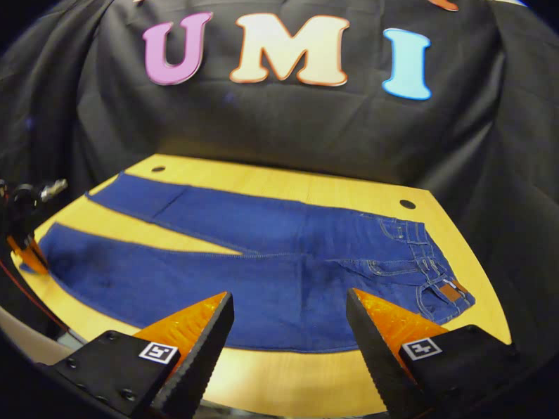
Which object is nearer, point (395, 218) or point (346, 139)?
point (395, 218)

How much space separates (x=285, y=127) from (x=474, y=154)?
0.76 meters

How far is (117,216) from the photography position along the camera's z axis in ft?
1.58

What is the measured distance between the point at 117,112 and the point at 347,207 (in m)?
1.05

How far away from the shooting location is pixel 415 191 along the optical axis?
0.68m

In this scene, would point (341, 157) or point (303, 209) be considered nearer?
point (303, 209)

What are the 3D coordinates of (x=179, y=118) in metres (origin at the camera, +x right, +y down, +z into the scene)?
(-0.384, -0.385, 0.738)

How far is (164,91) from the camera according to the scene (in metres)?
0.67

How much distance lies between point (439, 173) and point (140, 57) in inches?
52.17

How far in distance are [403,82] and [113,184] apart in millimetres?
1045

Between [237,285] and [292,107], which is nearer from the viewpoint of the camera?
[237,285]

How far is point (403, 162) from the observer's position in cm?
72.7

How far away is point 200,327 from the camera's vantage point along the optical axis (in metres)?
0.10

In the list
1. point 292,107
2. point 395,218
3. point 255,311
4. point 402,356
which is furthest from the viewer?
point 292,107

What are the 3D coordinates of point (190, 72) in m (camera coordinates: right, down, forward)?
(-0.324, -0.538, 0.616)

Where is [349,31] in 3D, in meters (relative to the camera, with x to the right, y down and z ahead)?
(0.214, -0.642, 0.479)

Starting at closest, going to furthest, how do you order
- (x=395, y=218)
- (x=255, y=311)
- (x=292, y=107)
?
(x=255, y=311) → (x=395, y=218) → (x=292, y=107)

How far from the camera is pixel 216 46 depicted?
55.4cm

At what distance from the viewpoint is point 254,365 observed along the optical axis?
0.23m

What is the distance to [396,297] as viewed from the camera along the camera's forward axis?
0.33 meters

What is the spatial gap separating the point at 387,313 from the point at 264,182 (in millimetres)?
606

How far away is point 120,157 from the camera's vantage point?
0.87 metres

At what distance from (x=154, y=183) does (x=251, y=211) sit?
14.28 inches
